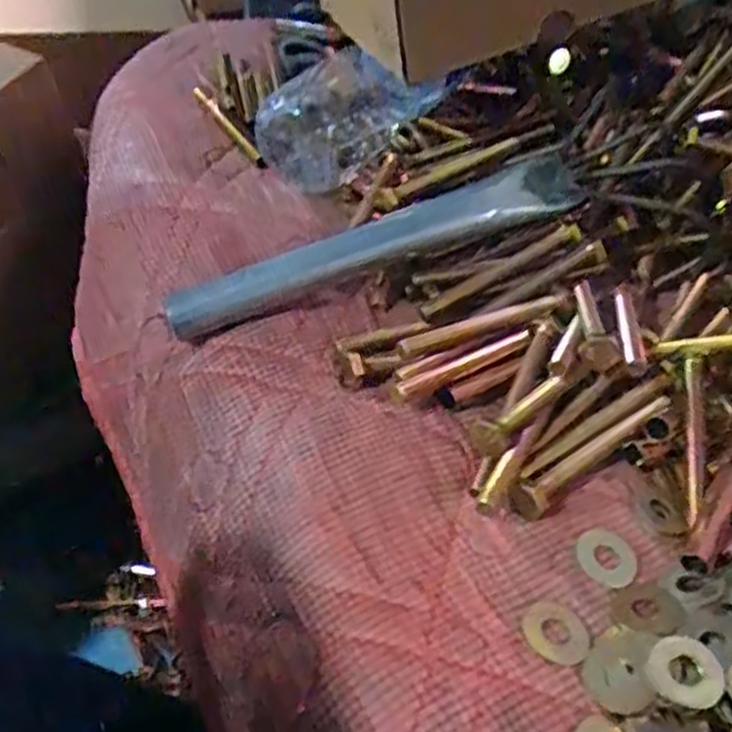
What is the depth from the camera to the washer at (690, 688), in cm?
25.6
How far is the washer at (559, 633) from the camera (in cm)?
27.4
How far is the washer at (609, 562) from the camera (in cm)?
30.1
